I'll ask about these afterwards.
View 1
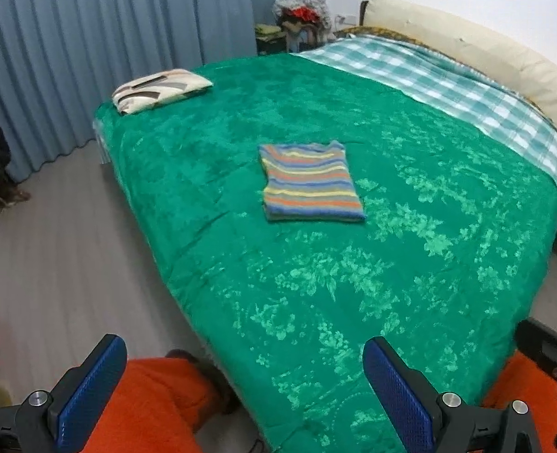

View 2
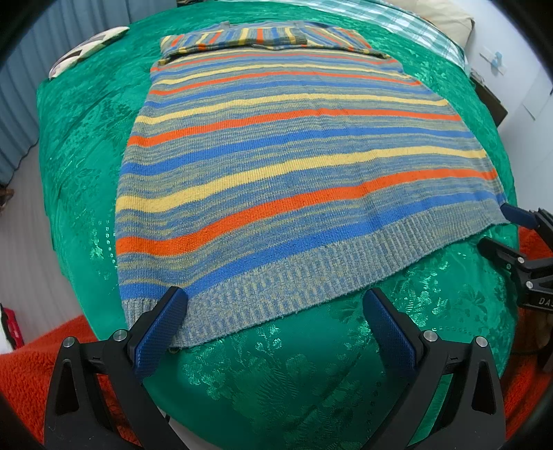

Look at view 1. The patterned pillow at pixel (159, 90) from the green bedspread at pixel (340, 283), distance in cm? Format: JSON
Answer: {"estimate_cm": 114.1}
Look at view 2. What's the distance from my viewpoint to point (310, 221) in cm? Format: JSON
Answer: {"estimate_cm": 10.7}
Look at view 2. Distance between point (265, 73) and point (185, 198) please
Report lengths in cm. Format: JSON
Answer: {"estimate_cm": 15.9}
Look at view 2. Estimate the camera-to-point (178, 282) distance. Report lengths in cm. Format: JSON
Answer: {"estimate_cm": 9.7}
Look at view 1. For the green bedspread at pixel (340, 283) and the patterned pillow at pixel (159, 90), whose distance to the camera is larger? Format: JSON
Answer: {"estimate": "patterned pillow"}
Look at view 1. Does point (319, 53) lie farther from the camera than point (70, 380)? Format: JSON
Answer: {"estimate": true}
